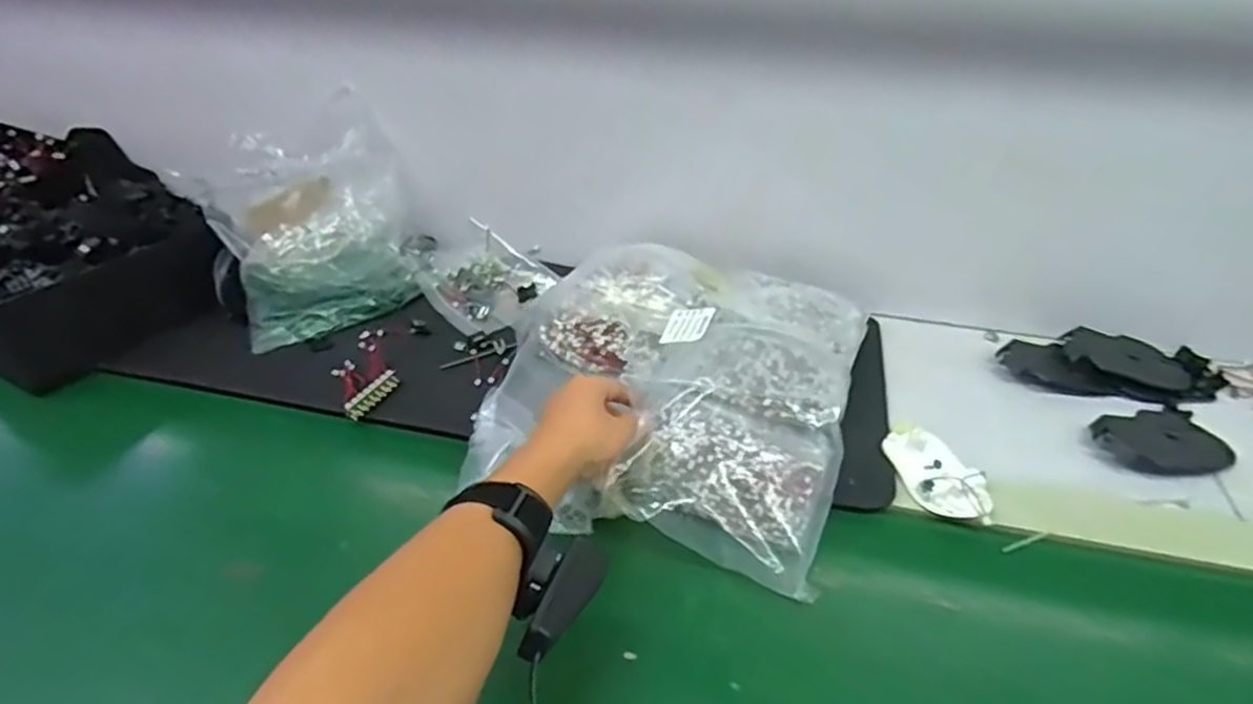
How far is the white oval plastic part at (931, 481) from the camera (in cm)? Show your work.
Edge pixels: (885, 437), (991, 521)
Physical size ≈ 11.0 cm
Apparent size = √((991 − 885)² + (521 − 437)²) = 135 px
Focal length ≈ 720 px
Distance = focal length × physical size / apparent size = 720 × 11.0 / 135 = 58.7 cm
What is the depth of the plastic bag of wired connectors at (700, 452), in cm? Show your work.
Edge pixels: (483, 400), (833, 496)
Physical size ≈ 31.4 cm
Apparent size = √((833 − 483)² + (496 − 400)²) = 363 px
Distance = focal length × physical size / apparent size = 720 × 31.4 / 363 = 62.3 cm
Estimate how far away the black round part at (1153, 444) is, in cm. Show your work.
Edge pixels: (1094, 440), (1223, 440)
Physical size ≈ 11.1 cm
Apparent size = 1223 − 1094 = 129 px
Distance = focal length × physical size / apparent size = 720 × 11.1 / 129 = 62.0 cm
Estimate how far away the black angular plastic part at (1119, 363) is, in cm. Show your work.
Edge pixels: (1063, 336), (1192, 380)
Physical size ≈ 13.1 cm
Apparent size = √((1192 − 1063)² + (380 − 336)²) = 136 px
Distance = focal length × physical size / apparent size = 720 × 13.1 / 136 = 69.4 cm
